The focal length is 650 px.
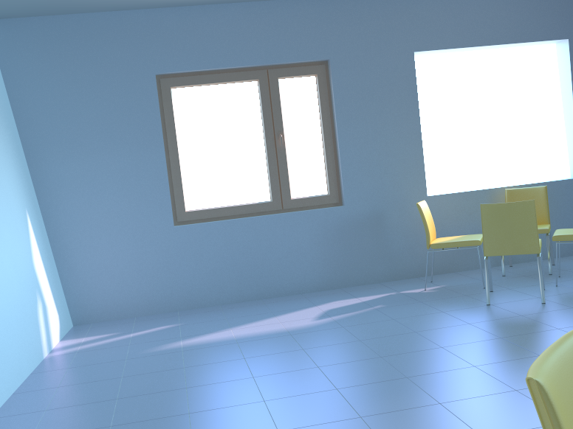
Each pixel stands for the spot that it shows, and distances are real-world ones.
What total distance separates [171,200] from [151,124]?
0.65 metres

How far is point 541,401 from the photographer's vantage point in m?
0.99

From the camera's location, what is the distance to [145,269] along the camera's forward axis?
213 inches

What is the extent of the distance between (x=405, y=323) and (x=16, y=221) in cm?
266

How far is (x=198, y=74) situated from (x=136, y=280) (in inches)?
70.7

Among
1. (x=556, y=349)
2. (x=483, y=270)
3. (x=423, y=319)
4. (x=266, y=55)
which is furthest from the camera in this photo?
(x=483, y=270)

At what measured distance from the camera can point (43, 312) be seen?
176 inches

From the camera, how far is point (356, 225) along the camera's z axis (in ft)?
18.8

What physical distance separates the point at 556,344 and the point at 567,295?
3707mm

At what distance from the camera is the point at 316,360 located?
11.9 feet

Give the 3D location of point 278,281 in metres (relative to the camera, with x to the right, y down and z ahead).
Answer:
(-0.07, 0.58, 5.61)

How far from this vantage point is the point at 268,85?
558 centimetres

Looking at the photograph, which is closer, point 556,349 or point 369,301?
point 556,349

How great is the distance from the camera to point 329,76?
5.68 metres

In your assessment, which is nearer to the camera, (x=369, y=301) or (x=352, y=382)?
(x=352, y=382)

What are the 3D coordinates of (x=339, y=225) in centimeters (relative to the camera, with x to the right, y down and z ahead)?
(46, 10, 569)

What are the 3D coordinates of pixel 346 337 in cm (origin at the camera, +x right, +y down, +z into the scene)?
(37, 76, 406)

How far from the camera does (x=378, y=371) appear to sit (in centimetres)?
333

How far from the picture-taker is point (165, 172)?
5401 mm

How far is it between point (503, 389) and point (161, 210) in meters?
3.31

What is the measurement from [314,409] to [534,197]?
143 inches

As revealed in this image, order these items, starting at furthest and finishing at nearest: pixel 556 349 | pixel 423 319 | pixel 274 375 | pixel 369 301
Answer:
pixel 369 301 → pixel 423 319 → pixel 274 375 → pixel 556 349

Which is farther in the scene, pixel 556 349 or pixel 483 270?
pixel 483 270
